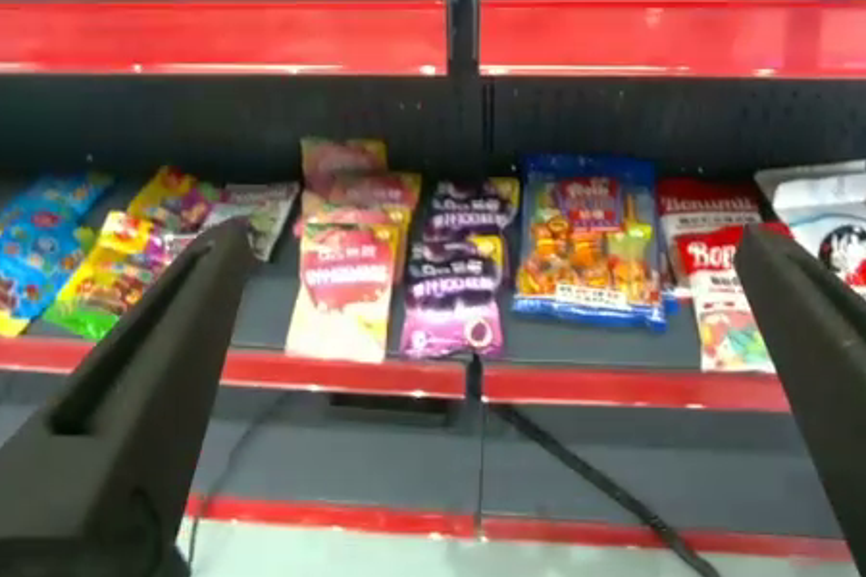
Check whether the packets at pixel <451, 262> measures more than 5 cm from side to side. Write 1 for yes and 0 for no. 1
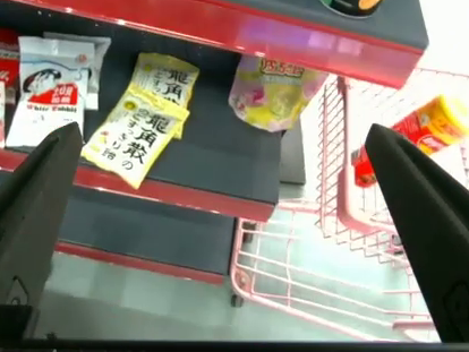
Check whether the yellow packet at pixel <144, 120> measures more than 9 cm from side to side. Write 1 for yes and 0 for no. 1
